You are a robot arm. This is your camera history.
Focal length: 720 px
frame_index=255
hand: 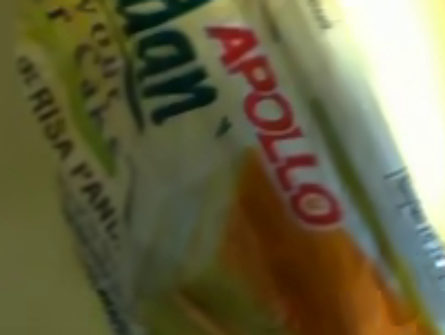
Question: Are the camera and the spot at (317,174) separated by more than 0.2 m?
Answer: no

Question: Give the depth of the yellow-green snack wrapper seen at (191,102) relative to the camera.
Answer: about 0.099 m

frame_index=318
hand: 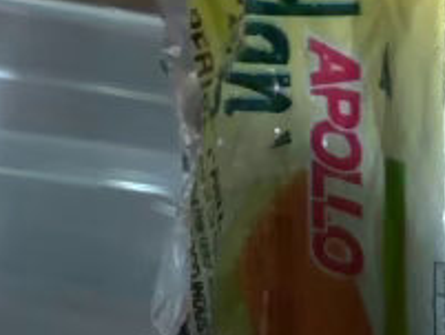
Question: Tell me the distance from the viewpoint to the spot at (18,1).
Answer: about 0.279 m

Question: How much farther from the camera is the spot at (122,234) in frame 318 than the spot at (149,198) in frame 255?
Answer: 0.157 m

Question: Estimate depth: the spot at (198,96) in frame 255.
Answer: about 0.099 m

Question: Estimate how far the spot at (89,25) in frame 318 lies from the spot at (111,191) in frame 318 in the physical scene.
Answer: about 0.071 m

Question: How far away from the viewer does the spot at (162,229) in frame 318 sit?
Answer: about 0.262 m

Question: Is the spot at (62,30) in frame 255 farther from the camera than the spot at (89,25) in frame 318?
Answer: no

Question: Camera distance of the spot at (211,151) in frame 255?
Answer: about 0.100 m

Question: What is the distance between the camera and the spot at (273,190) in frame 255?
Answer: about 0.099 m

